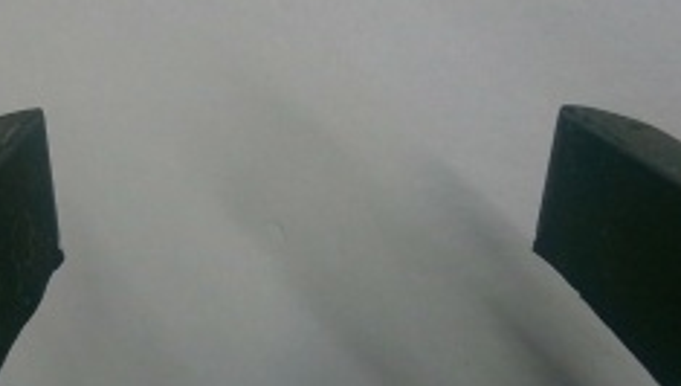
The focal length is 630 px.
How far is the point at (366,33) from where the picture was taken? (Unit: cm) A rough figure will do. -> The camera is 15 centimetres from the point at (366,33).
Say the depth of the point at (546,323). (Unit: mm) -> I'd estimate 127 millimetres.
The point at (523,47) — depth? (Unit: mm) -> The camera is 142 millimetres from the point at (523,47).
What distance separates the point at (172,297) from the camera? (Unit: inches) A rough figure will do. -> Around 5 inches.
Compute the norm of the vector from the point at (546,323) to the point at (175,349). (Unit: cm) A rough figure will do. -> Somewhere around 7 centimetres.
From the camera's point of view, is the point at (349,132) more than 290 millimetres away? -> no
